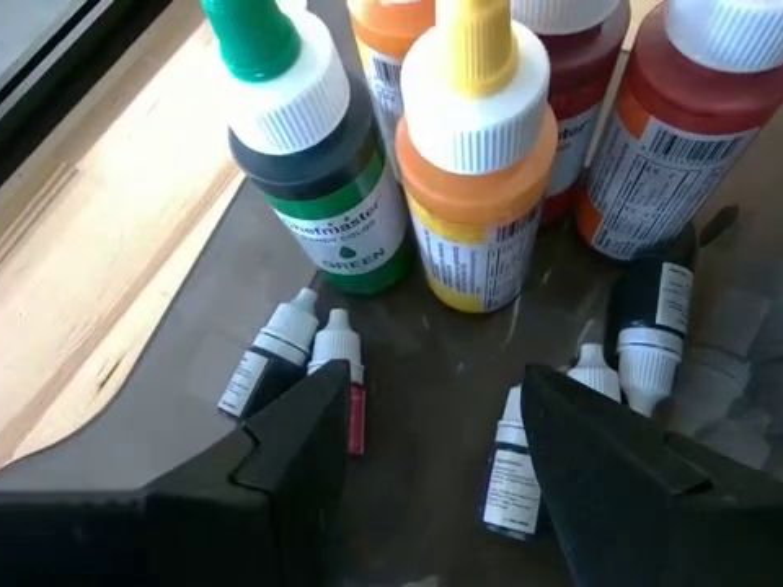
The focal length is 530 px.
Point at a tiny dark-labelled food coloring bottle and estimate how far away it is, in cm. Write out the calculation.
Location: (269, 372)
Edges: (239, 416), (314, 305)
Apparent span = √((314 - 239)² + (416 - 305)²) = 134 px
Physical span ≈ 4.2 cm
Distance from the camera = focal length · physical span / apparent span = 530 · 4.2 / 134 = 16.6 cm
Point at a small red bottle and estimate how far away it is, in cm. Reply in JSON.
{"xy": [718, 57], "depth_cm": 10.0}
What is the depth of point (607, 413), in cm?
8.0
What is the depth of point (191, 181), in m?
0.220
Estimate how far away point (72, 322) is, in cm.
20.6
